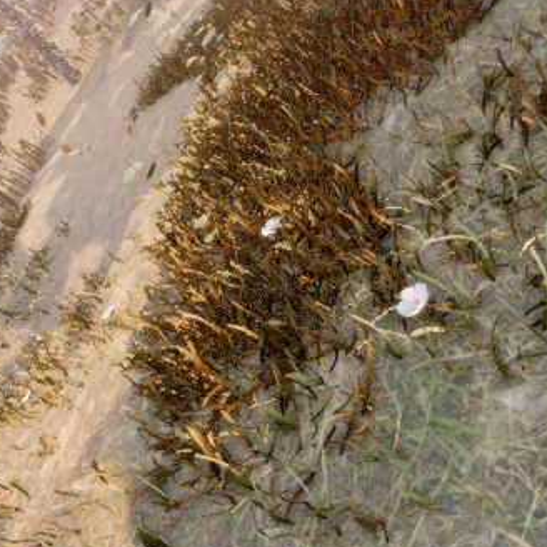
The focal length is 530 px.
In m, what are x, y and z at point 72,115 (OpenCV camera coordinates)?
(-7.84, -6.18, 22.50)

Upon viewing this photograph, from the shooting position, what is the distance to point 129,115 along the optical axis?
14256 mm

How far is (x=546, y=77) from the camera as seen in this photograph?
12.2ft

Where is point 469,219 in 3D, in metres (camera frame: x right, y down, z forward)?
(1.32, -0.35, 3.46)

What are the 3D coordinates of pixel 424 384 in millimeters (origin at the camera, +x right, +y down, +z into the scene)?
(879, 644, 2971)

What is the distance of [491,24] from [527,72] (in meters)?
1.03

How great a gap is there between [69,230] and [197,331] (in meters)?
9.32

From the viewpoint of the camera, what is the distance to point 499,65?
4196 mm

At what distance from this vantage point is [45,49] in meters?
23.5

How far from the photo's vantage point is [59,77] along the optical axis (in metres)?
26.7

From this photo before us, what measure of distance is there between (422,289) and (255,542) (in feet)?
6.07

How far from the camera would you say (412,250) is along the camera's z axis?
12.1ft

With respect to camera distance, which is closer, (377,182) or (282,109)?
(377,182)

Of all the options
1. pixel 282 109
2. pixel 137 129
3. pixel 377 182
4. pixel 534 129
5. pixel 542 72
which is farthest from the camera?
pixel 137 129

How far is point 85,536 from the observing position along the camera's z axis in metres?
4.56

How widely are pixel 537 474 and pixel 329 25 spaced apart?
600cm

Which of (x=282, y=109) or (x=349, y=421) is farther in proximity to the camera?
(x=282, y=109)

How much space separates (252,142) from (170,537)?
13.9 feet

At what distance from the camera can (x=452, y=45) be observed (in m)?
4.92

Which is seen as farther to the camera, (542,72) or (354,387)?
(542,72)

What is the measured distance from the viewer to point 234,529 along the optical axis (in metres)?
3.40

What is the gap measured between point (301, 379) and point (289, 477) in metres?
0.63

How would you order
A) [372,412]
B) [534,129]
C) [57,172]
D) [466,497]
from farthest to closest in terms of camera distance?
1. [57,172]
2. [534,129]
3. [372,412]
4. [466,497]
